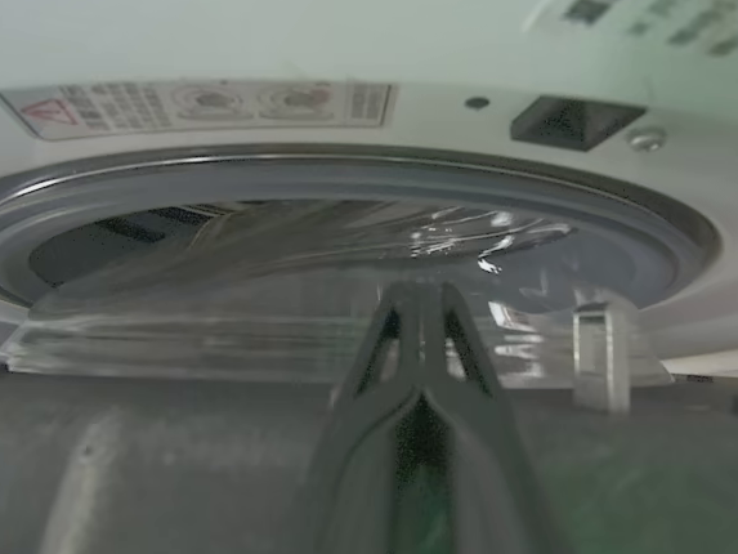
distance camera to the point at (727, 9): 7.8 centimetres
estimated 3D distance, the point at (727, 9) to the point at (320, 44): 5.3 centimetres
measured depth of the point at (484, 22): 8.1 centimetres
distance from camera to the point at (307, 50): 8.7 centimetres
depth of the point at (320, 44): 8.6 centimetres
